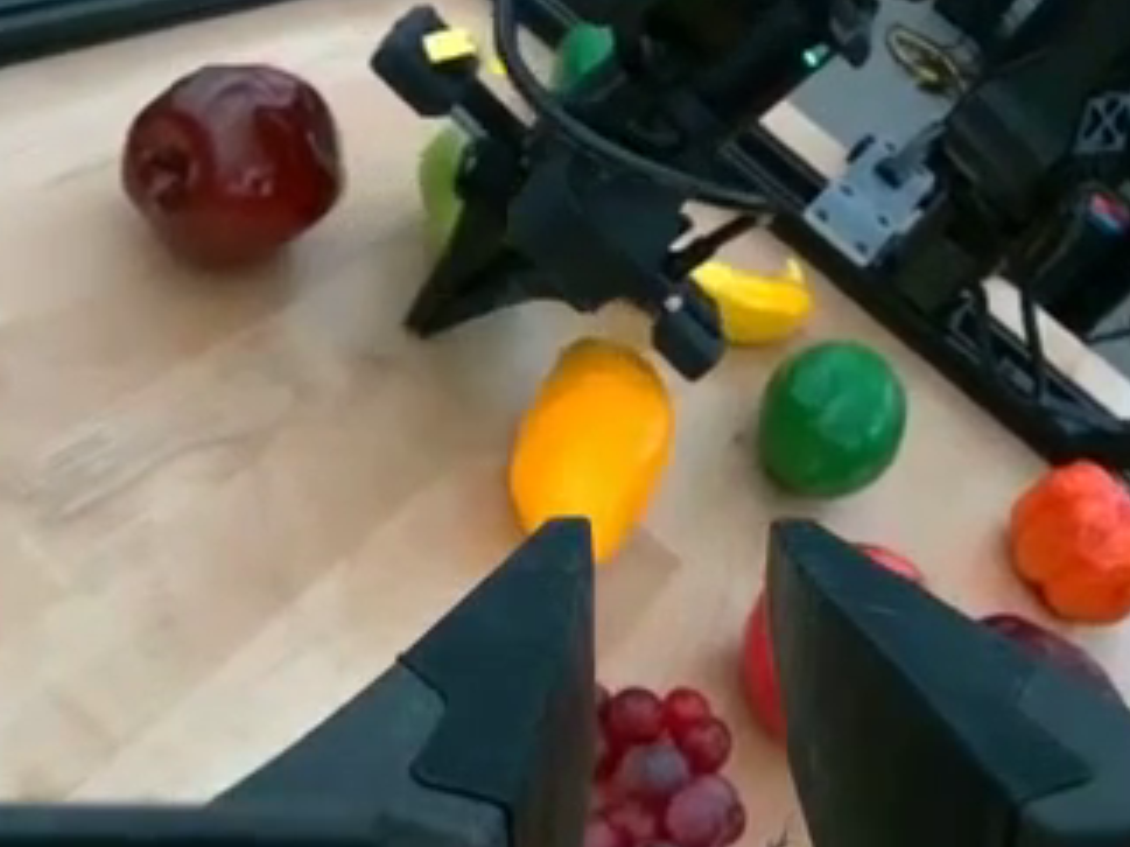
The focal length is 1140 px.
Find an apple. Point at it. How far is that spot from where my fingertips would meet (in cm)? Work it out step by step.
Where the fingertips would meet: at (677, 577), depth ≈ 11.0 cm
Apple: at (232, 176), depth ≈ 41.0 cm
Ahead = object depth − fingertip depth = 41.0 − 11.0 = 30.0 cm
Right of the fingertips ≈ -13.3 cm
Down from the fingertips ≈ -9.2 cm
Straight-line distance = √(ahead² + right² + down²) = √(30.0² + (-13.3)² + (-9.2)²) = 34.1 cm
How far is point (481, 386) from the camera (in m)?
0.482
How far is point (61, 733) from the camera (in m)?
0.308
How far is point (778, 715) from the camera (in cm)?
41.2
